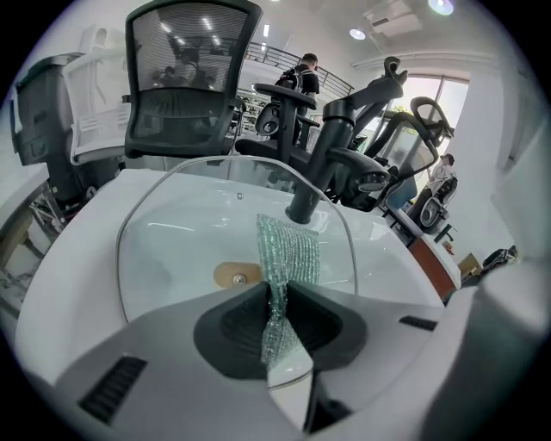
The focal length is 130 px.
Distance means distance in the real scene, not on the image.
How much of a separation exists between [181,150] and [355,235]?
62.3 cm

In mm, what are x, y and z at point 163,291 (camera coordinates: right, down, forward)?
(-173, 111, 148)

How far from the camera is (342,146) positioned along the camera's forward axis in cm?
13.9

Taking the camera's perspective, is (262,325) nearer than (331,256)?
Yes

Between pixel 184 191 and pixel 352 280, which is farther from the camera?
pixel 352 280

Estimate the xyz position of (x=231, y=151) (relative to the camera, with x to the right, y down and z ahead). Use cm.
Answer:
(-20.8, -32.6, 55.1)

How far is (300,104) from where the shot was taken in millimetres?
350

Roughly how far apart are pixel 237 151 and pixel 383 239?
675mm

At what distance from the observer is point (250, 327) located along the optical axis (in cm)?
7.6

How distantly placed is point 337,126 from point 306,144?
35.54 inches

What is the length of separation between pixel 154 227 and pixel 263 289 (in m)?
0.153

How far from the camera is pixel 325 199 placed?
0.165m

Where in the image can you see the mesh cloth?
[287,251]

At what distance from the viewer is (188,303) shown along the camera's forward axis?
0.203 ft

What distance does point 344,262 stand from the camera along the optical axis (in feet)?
0.784

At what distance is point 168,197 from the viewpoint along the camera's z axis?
157 millimetres

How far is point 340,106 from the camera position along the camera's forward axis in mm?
115

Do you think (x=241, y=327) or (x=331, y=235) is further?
(x=331, y=235)
